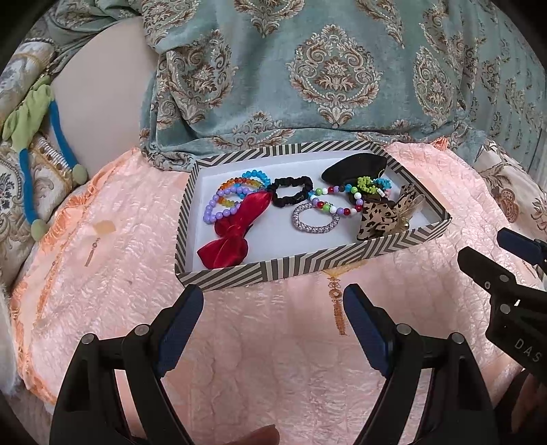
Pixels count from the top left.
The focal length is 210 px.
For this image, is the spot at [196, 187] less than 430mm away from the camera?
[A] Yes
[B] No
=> [A] Yes
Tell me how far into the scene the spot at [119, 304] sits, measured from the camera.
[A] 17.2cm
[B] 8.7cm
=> [A] 17.2cm
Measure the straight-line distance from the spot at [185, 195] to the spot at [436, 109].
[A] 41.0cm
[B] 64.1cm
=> [B] 64.1cm
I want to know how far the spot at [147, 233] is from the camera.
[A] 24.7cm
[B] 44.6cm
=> [A] 24.7cm
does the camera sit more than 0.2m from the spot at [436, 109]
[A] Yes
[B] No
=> [A] Yes
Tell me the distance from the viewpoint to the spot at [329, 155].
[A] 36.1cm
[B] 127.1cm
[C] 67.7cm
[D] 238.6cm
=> [A] 36.1cm
